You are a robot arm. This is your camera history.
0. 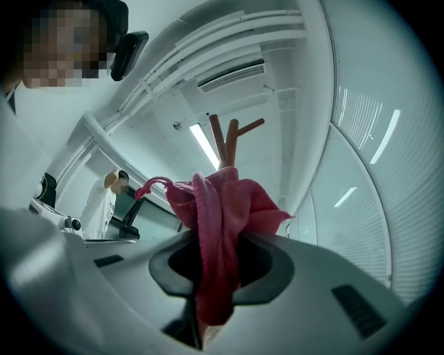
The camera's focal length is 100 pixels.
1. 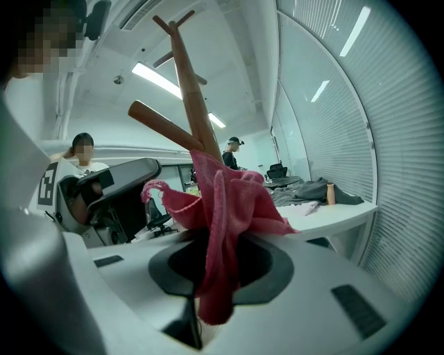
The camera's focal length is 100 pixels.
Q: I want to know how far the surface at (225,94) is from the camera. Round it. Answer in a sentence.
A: The distance from the camera to the surface at (225,94) is 2.4 meters.
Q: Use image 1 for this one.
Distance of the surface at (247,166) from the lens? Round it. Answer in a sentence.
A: The surface at (247,166) lies at roughly 4.0 meters from the camera.
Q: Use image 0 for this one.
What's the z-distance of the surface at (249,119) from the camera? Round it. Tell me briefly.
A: The surface at (249,119) is at a depth of 1.7 meters.
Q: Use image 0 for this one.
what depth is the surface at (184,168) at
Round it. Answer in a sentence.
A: The surface at (184,168) lies at roughly 2.8 meters from the camera.
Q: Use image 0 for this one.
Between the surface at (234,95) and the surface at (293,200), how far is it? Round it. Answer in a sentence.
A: The direct distance between the surface at (293,200) and the surface at (234,95) works out to 2.6 meters.
